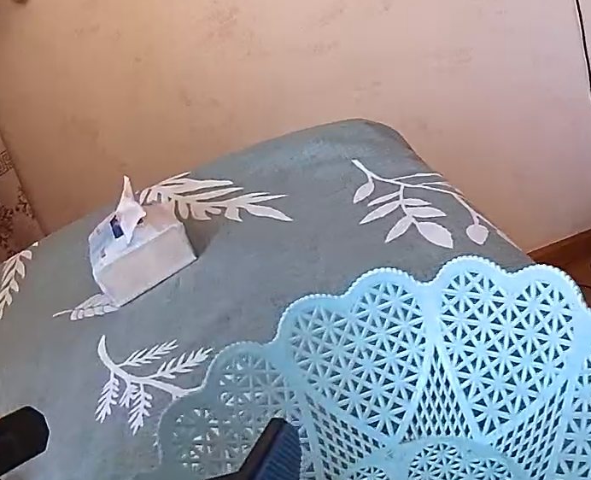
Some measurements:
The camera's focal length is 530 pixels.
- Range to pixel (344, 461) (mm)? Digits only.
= 226
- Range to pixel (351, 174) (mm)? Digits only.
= 534
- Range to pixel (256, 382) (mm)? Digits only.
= 245
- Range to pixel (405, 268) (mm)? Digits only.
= 338
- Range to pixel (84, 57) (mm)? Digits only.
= 1167
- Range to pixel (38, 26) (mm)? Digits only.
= 1123
